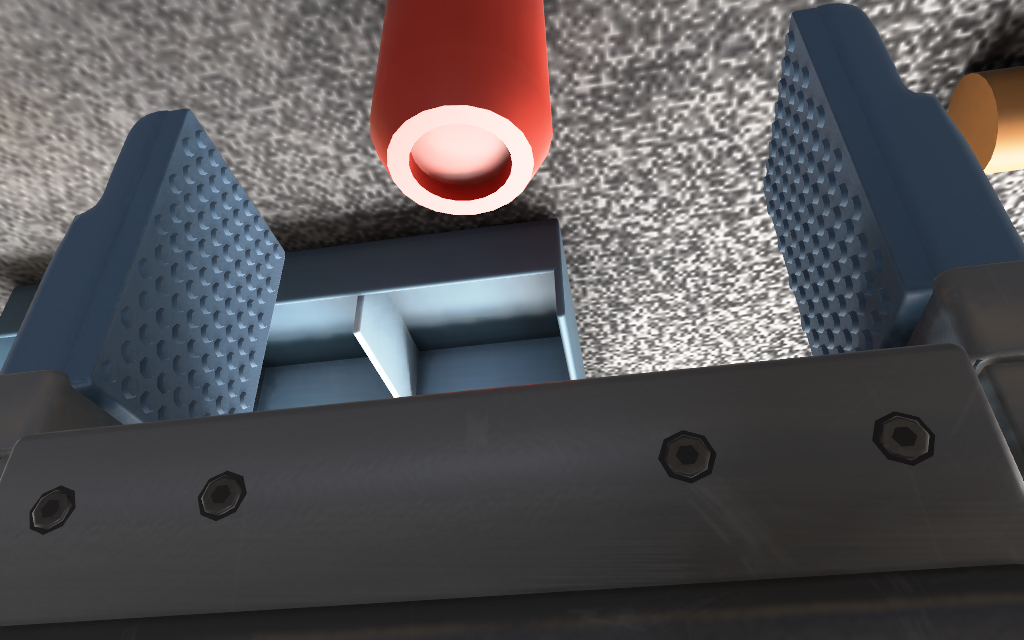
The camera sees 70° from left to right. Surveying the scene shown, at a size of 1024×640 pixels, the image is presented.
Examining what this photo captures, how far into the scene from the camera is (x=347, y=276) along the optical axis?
359 mm

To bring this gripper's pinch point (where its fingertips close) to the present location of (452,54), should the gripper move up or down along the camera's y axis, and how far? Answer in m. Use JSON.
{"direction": "up", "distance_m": 0.044}

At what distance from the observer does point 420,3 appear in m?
0.220

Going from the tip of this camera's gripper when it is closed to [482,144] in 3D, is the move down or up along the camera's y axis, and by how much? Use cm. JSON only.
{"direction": "up", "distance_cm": 2.3}

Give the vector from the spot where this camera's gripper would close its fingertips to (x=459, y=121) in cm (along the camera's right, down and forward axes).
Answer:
(-1.2, -2.6, 7.5)

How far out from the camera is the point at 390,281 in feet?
1.158

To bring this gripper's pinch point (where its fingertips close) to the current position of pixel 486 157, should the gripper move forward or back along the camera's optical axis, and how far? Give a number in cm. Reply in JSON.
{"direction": "forward", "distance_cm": 9.5}

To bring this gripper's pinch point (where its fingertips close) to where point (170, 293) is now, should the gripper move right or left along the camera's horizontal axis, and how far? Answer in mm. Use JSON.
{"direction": "left", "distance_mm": 48}

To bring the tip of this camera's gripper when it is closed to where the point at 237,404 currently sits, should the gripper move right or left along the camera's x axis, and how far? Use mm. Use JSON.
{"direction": "left", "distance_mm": 44}

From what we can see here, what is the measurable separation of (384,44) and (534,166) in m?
0.061

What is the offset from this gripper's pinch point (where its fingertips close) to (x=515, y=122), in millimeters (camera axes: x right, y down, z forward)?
(4, -26, 77)

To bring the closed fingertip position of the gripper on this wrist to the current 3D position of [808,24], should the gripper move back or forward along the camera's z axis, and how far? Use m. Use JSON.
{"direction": "back", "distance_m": 0.024}

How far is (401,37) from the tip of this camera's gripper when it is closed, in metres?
0.107

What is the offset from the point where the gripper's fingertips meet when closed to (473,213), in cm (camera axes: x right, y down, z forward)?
(-1.0, -0.4, 10.6)

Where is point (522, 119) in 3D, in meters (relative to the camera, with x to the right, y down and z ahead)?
(0.003, -0.057, 0.206)

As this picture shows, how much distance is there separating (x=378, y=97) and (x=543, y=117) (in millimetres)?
48

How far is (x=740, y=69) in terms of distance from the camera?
0.291m

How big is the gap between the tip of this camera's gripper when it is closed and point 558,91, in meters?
0.183

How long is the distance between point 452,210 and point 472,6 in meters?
0.061

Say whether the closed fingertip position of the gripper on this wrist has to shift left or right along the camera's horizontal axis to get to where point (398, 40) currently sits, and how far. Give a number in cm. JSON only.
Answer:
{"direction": "left", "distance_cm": 3.1}
